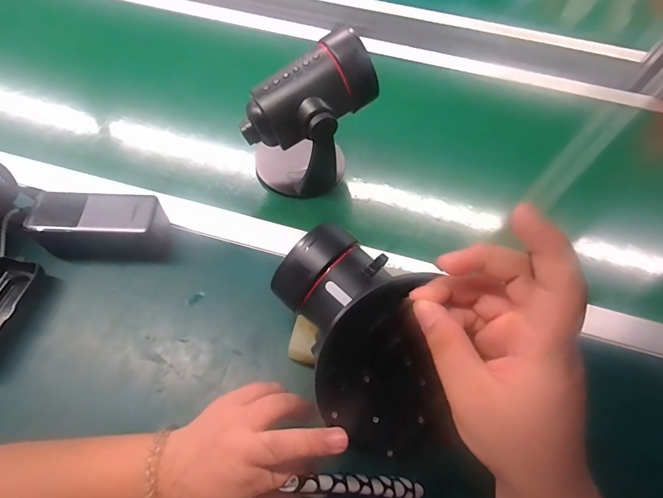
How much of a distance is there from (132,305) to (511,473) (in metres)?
0.364

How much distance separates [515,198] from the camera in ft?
3.673

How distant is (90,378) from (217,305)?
0.452ft

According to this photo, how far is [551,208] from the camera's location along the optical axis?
35.06 inches

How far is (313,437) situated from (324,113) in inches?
12.08

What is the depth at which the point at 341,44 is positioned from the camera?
383mm

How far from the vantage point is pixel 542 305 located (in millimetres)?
156

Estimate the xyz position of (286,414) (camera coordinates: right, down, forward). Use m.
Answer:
(-0.031, 0.113, 0.241)

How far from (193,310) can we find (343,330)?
0.770 ft

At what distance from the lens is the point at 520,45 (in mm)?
831

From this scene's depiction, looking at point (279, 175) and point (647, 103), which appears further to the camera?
point (647, 103)

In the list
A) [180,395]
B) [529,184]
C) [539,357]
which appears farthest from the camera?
[529,184]

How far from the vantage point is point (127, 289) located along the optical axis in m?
0.384

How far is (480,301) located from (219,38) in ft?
6.751

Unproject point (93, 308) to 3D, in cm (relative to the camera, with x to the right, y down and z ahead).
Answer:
(-25.5, 6.4, 36.8)

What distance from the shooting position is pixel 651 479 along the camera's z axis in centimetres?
49.9

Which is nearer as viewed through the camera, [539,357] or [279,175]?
[539,357]

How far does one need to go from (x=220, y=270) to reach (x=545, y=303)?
32.3cm

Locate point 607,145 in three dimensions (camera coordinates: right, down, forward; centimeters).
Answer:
(55.3, -20.6, 75.6)

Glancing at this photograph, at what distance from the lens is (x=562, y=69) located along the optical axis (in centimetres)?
80.6

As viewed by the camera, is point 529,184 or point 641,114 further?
point 529,184

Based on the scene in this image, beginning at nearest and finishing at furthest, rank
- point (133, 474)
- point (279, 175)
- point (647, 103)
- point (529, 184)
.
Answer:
point (133, 474), point (279, 175), point (647, 103), point (529, 184)

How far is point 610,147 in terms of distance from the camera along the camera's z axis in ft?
2.478
